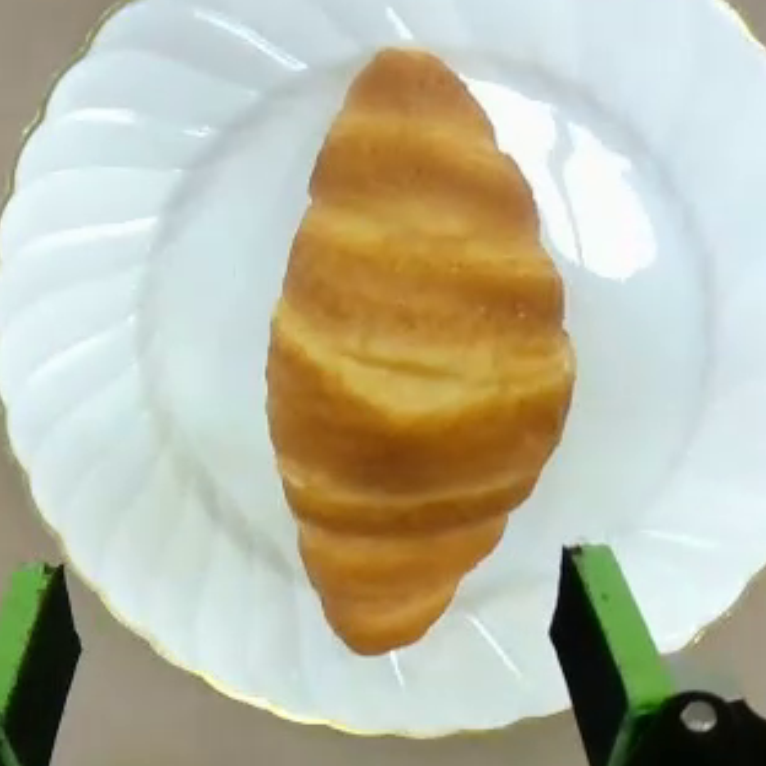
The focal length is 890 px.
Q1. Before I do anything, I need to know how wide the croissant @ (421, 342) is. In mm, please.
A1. Roughly 68 mm

